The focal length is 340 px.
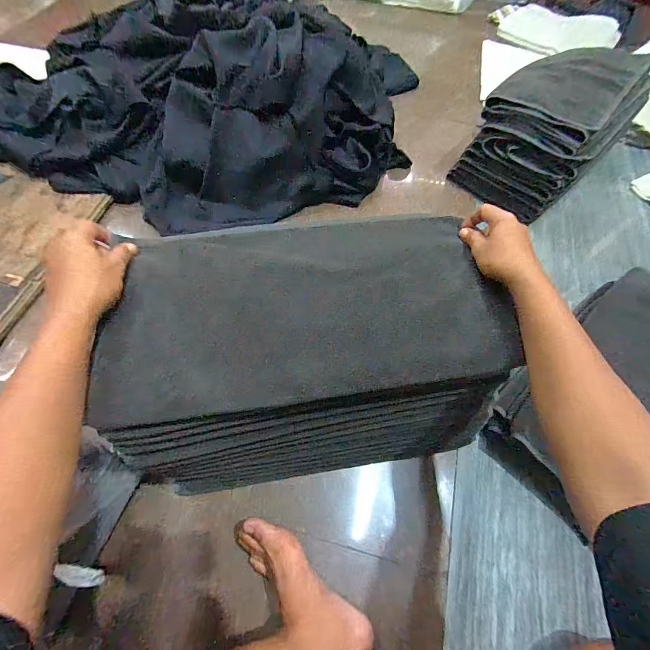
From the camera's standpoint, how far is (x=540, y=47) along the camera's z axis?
1473 mm

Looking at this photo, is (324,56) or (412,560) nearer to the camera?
(412,560)

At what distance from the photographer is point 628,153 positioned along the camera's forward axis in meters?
1.11

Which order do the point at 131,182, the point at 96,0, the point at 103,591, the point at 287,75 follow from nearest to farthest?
the point at 103,591, the point at 287,75, the point at 131,182, the point at 96,0

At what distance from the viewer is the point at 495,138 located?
0.83 meters

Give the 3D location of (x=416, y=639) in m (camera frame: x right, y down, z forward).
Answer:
(0.129, 0.444, 0.473)

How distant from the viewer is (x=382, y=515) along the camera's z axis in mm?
548

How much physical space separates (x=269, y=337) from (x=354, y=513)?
318 mm

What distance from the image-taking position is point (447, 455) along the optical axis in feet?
1.96

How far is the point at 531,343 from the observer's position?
0.36 m

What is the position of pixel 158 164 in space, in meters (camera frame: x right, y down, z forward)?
(-0.400, -0.386, 0.832)

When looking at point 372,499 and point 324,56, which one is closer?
point 372,499

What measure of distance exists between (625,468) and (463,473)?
1.166 ft

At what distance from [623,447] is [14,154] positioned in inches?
50.92

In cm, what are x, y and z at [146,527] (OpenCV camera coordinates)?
(-27.5, 31.2, 52.5)

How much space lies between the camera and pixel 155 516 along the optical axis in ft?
1.75

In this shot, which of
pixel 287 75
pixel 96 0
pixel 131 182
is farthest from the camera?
pixel 96 0

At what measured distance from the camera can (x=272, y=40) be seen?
2.640 ft

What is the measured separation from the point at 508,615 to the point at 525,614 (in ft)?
0.09

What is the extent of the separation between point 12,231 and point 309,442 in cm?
84.7

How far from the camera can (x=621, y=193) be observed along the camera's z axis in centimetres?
101.7

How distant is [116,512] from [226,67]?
0.92 m
